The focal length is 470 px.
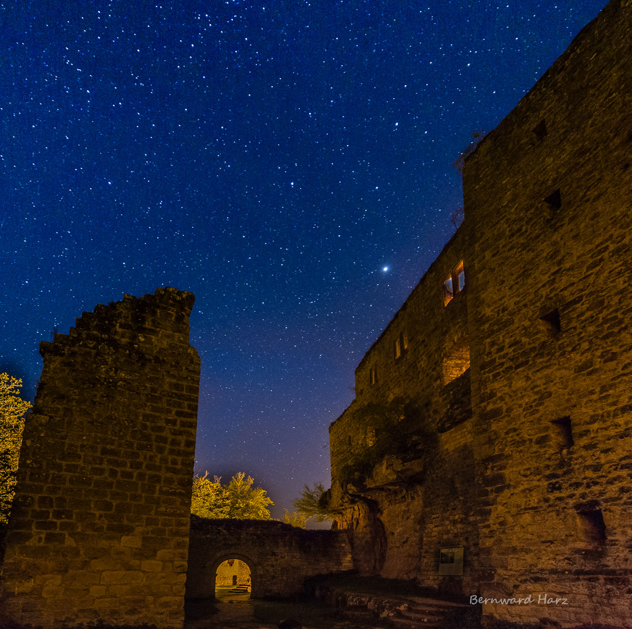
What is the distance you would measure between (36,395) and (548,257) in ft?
26.8

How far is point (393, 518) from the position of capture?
16.5 metres

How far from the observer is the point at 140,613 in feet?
21.0

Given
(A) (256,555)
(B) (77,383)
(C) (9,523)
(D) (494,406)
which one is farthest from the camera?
(A) (256,555)

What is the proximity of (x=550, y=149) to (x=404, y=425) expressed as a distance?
10.1 m

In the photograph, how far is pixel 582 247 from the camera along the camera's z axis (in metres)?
7.29

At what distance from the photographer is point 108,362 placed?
23.7ft

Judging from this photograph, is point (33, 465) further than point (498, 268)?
No

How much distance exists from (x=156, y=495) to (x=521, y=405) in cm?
596

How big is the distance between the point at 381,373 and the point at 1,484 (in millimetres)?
15584

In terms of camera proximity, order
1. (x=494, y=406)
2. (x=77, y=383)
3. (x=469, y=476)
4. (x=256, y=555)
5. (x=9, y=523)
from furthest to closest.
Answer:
(x=256, y=555)
(x=469, y=476)
(x=494, y=406)
(x=77, y=383)
(x=9, y=523)

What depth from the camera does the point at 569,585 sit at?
20.8 ft

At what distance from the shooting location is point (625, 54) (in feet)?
23.4

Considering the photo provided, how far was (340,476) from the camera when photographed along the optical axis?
19203mm

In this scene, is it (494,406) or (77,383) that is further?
(494,406)

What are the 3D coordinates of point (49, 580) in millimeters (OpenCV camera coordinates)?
(-3354, 3350, 5945)

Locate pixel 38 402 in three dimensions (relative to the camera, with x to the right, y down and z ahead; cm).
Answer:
(-385, 122, 655)

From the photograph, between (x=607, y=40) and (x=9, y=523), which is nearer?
(x=9, y=523)

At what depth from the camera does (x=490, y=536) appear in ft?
25.6

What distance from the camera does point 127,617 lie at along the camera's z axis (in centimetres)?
630

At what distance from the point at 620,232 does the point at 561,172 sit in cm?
186

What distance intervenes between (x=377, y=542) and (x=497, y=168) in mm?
14358

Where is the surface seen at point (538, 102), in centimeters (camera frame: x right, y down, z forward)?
(420, -401, 891)
